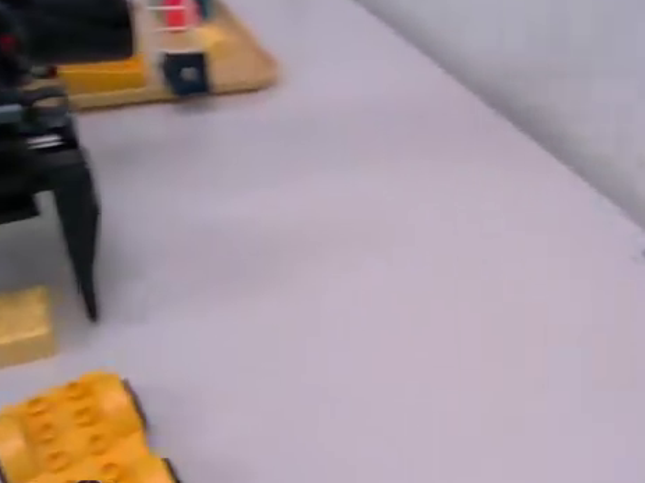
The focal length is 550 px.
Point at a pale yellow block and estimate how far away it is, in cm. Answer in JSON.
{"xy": [14, 319], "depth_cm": 27.9}
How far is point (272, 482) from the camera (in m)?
0.263
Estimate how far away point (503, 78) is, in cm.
57.3
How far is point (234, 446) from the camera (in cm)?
27.2
